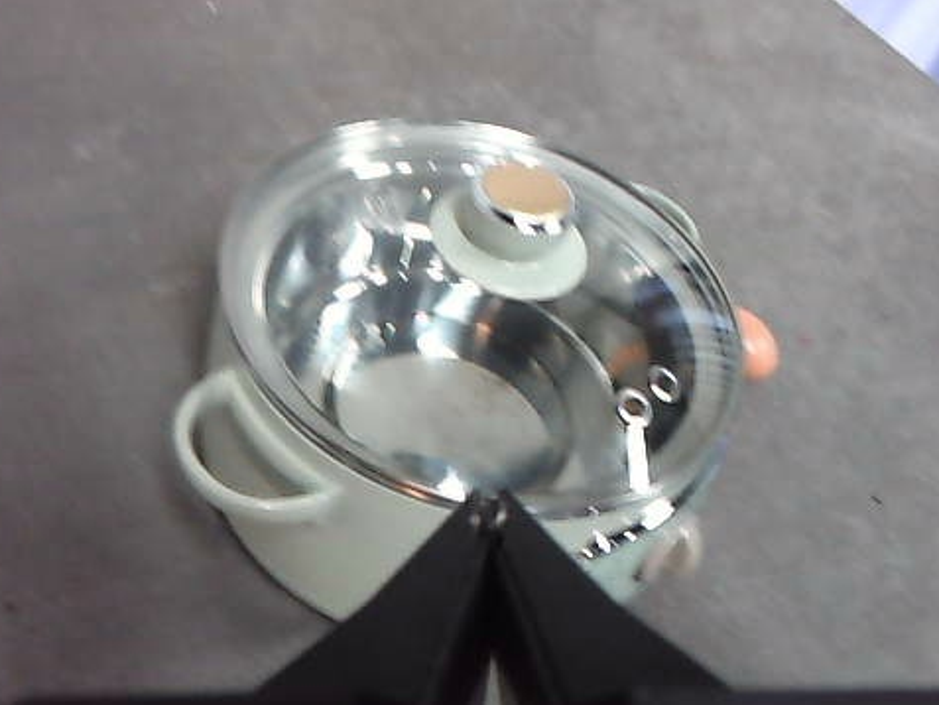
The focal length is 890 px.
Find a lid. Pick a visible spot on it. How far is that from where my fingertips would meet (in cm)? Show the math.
Where the fingertips would meet: pixel (488, 520), depth ~ 13.3 cm
Lid: pixel (542, 363), depth ~ 51.9 cm
Ahead = object depth - fingertip depth = 51.9 - 13.3 = 38.6 cm
Right of the fingertips ~ 3.1 cm
Down from the fingertips ~ -1.3 cm
Total distance = sqrt(ahead**2 + right**2 + down**2) = sqrt(38.6**2 + 3.1**2 + (-1.3)**2) = 38.7 cm
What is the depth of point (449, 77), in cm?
76.3
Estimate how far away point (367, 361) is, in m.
0.497
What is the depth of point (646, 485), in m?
0.352
